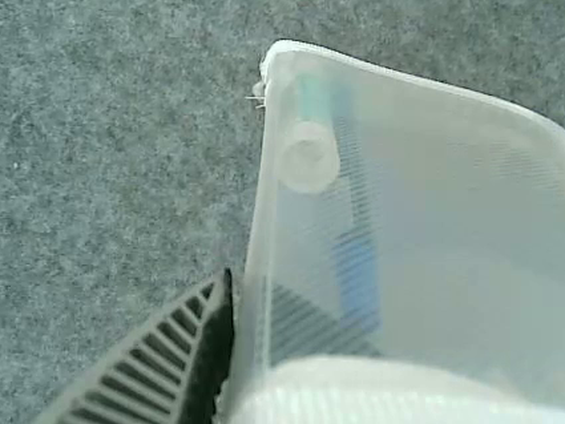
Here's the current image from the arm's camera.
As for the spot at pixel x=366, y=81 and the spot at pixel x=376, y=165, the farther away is the spot at pixel x=366, y=81.
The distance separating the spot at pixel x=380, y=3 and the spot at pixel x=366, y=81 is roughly 4 centimeters.
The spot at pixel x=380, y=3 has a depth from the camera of 29 centimeters.
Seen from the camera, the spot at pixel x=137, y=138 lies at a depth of 25 centimeters.
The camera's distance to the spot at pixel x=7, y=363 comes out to 23 centimeters.
